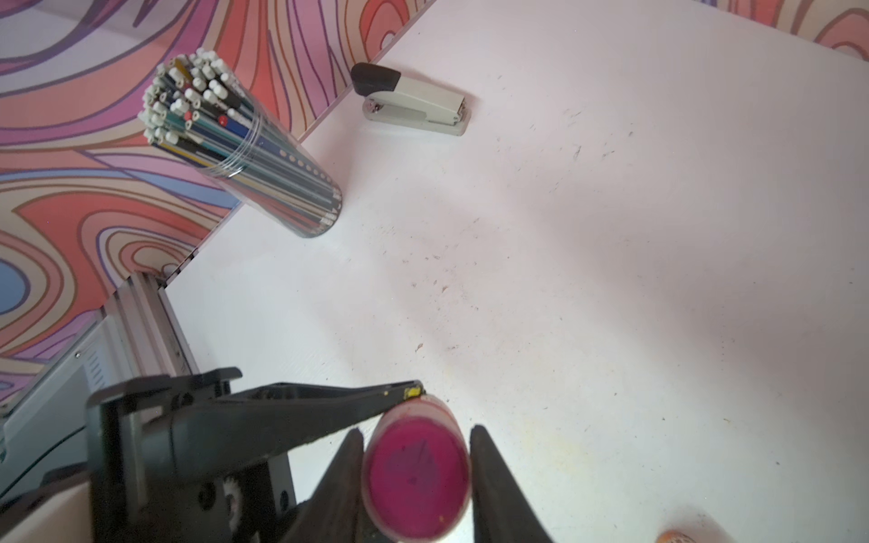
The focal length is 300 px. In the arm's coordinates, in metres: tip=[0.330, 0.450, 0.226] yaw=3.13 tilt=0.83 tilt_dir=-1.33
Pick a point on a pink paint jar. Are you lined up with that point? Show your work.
Pink paint jar: pixel (417, 485)
Spot straight below the gripper: (421, 444)
Offset right in the picture ≈ 0.001 m
Offset up in the picture ≈ -0.008 m
Picture right, in the arm's axes = (cos(yaw), sin(yaw)) = (cos(3.13), sin(3.13)) = (-1.000, 0.012)
Picture up, in the arm's axes = (-sin(yaw), cos(yaw)) = (-0.012, -1.000)
Move = offset right × picture right + offset up × picture up = 0.001 × (-1.000, 0.012) + (-0.008) × (-0.012, -1.000) = (-0.001, 0.008) m
Target = tip + move = (0.330, 0.450) + (-0.001, 0.008) = (0.329, 0.458) m
Distance to move = √((-0.001)² + 0.008²) = 0.008 m
Lined up (within 0.02 m)? 0.008 < 0.02, so yes
